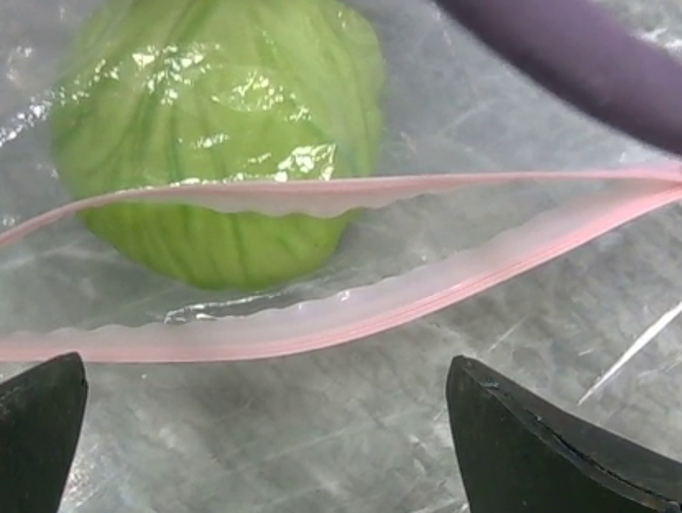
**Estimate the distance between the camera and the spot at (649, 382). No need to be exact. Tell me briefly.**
About 249 millimeters from the camera.

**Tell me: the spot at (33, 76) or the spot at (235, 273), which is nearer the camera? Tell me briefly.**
The spot at (235, 273) is in front.

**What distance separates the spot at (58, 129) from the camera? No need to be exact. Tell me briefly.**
It's roughly 170 millimeters from the lens.

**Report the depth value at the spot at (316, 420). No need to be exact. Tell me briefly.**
That's 227 millimeters.

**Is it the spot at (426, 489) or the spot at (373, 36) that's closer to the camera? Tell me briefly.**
the spot at (373, 36)

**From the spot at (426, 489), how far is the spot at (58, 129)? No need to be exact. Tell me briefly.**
I get 168 millimeters.

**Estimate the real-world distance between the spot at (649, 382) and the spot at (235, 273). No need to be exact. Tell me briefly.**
Around 166 millimeters, point to point.

